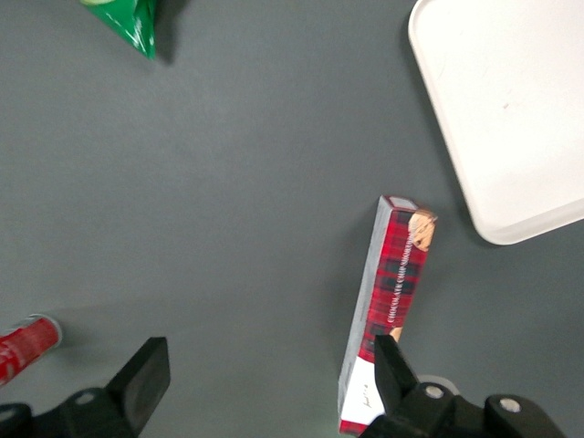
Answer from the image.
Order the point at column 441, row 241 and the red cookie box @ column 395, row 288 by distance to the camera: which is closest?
The red cookie box @ column 395, row 288.
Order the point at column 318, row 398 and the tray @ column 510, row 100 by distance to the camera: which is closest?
The tray @ column 510, row 100.
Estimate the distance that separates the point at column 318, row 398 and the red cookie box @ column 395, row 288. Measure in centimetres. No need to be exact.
~23 cm.
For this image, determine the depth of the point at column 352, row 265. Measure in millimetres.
~410 mm.
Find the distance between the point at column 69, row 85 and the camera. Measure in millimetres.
~380 mm.
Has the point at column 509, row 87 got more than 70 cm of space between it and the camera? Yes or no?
No.
